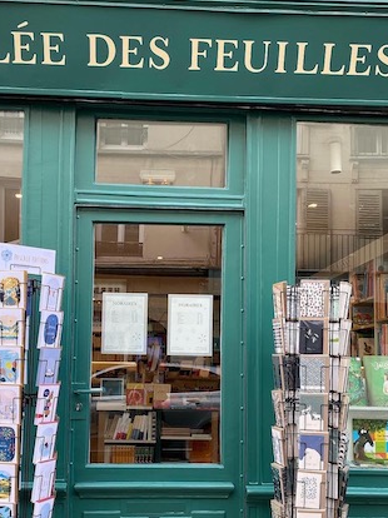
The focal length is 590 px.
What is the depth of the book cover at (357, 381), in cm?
404.3
